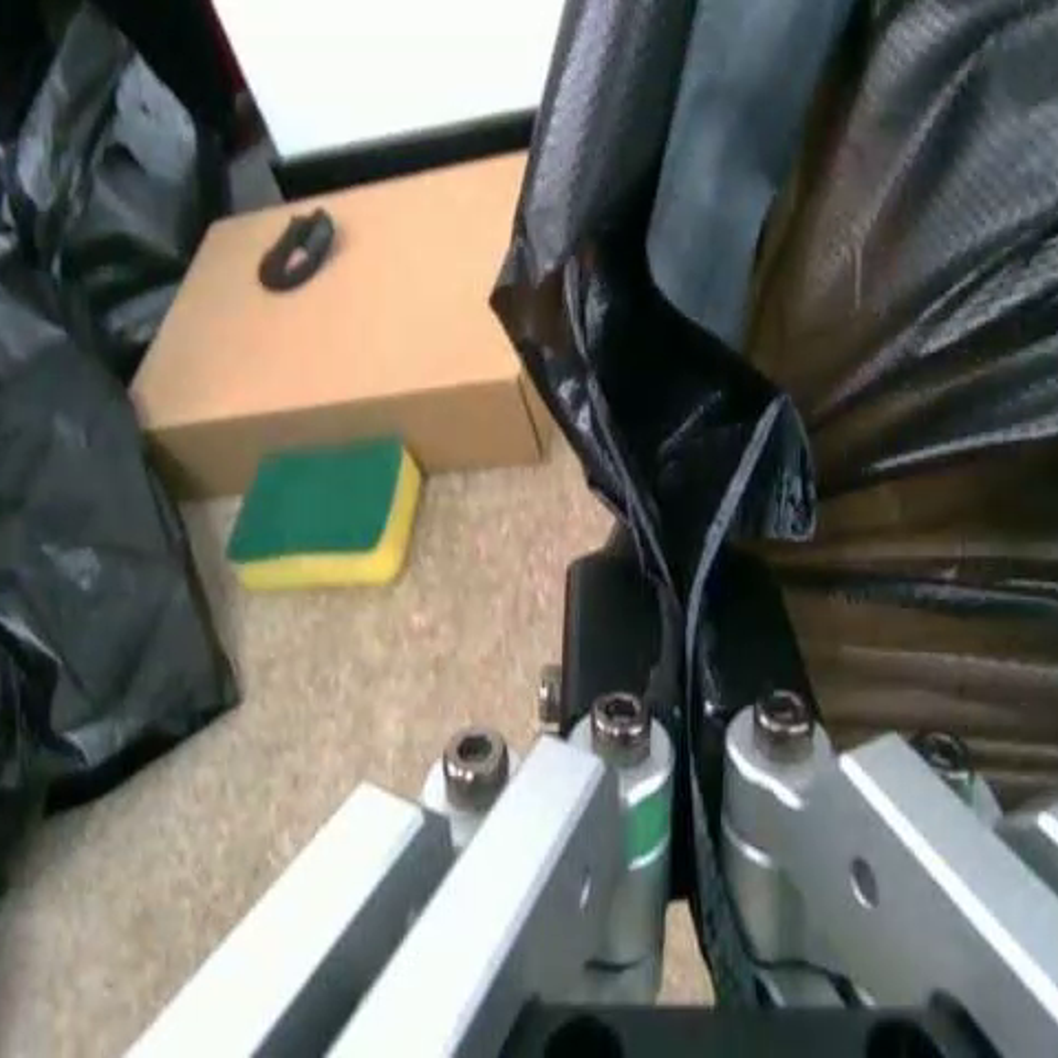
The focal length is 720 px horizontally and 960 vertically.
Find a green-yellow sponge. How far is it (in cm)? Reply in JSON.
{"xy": [327, 508], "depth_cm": 43.3}
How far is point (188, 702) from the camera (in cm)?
39.1
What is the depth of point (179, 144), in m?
0.57
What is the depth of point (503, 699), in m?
0.37
